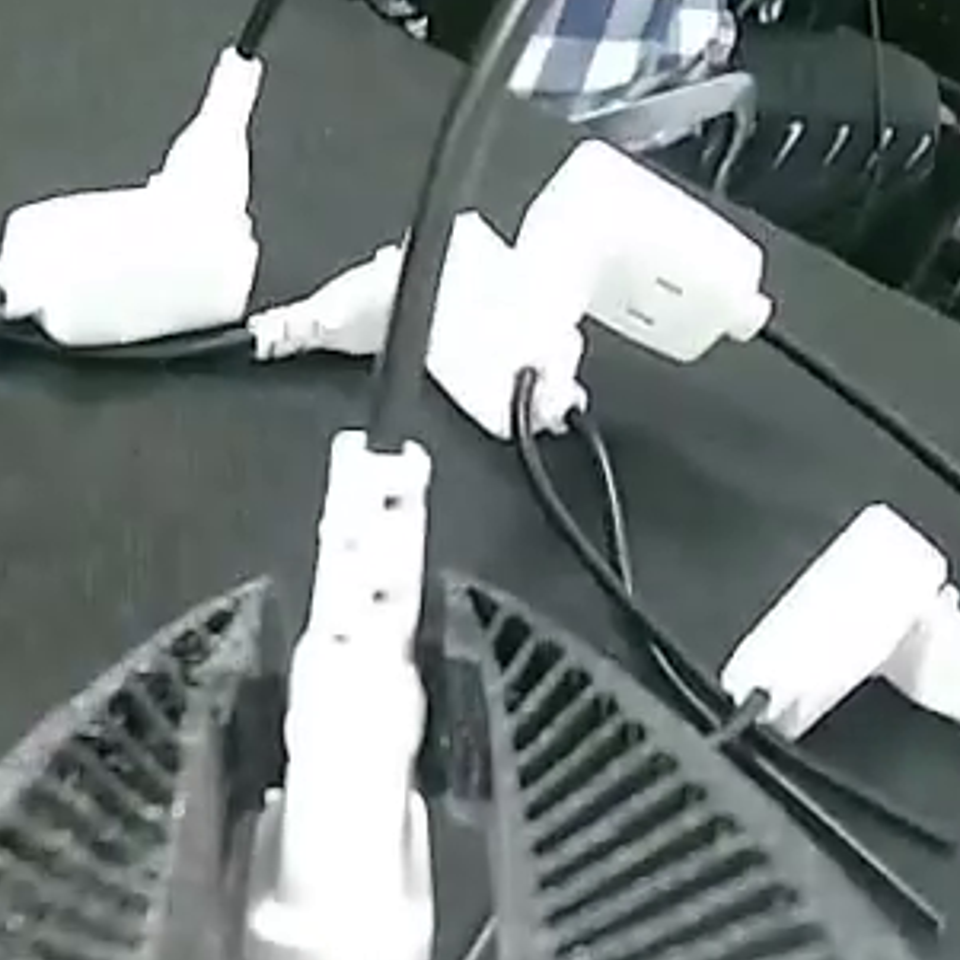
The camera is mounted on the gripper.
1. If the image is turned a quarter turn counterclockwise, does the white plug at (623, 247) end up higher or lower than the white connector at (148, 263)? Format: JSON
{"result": "higher"}
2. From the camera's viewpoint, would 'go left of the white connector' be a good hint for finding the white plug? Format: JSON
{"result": "no"}
